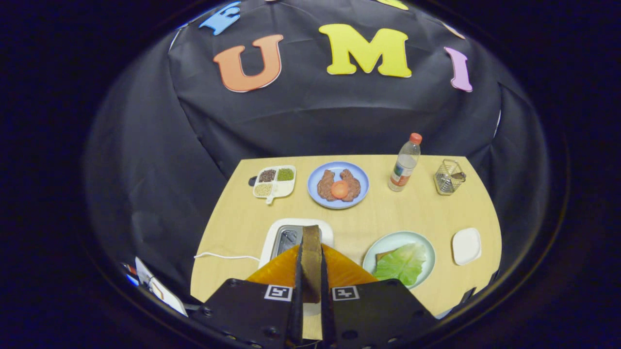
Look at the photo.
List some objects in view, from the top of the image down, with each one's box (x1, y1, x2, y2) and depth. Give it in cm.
plastic bottle: [388, 133, 422, 191], 37.5 cm
blue plate: [308, 161, 369, 209], 58.3 cm
white divided tray: [253, 165, 296, 205], 53.3 cm
brown meat patty: [340, 169, 361, 202], 50.9 cm
brown meat patty: [317, 170, 337, 202], 52.2 cm
tomato slice: [331, 180, 348, 199], 49.3 cm
light green plate: [362, 231, 436, 289], 35.4 cm
green lettuce leaf: [373, 243, 426, 286], 27.8 cm

